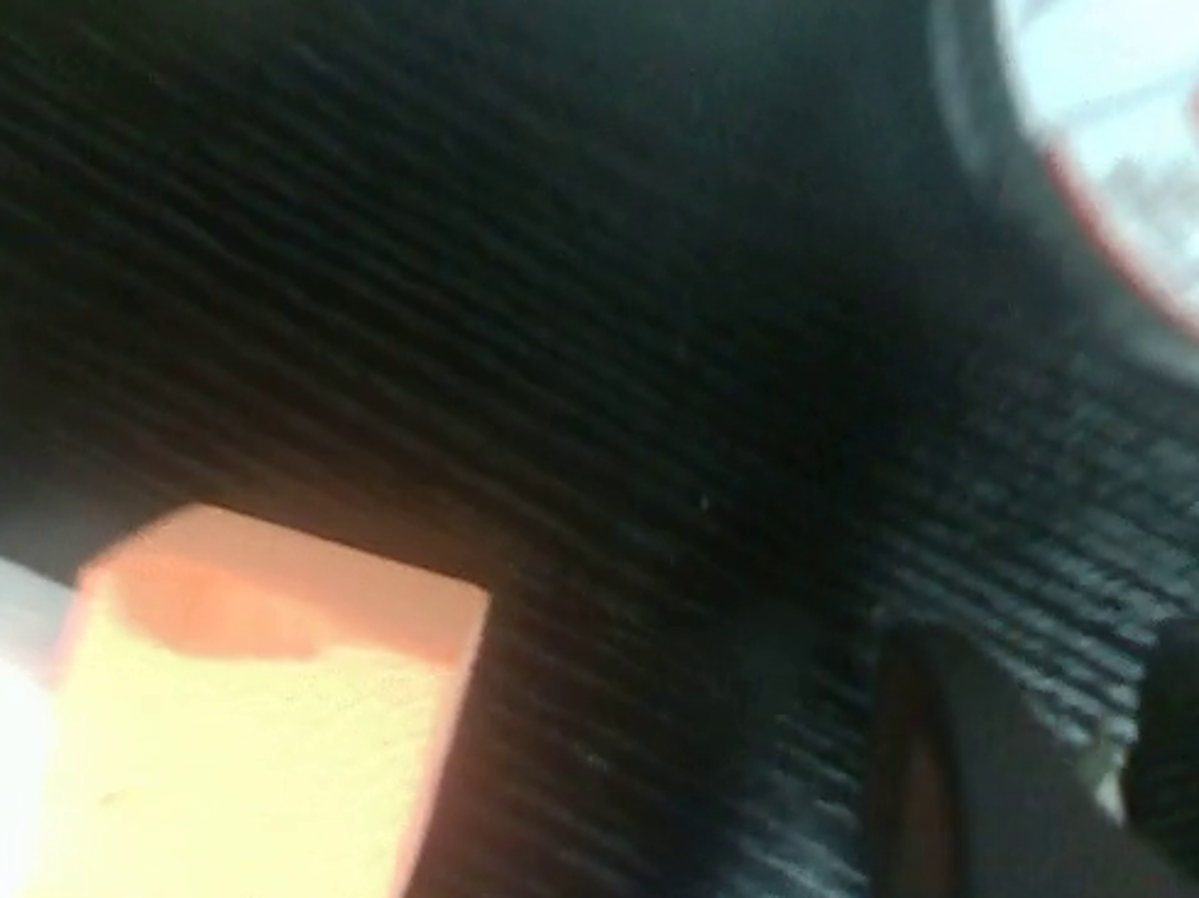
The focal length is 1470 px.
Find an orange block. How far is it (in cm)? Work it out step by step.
Position in the image: (260, 691)
Edges: (58, 691), (432, 801)
Size in the image = √((432 − 58)² + (801 − 691)²) = 390 px
Real size ≈ 3.7 cm
Distance from the camera = focal length × real size ÷ size in the image = 1470 × 3.7 ÷ 390 = 13.9 cm
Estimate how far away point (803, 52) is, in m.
0.16
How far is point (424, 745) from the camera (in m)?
0.14
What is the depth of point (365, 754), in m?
0.14
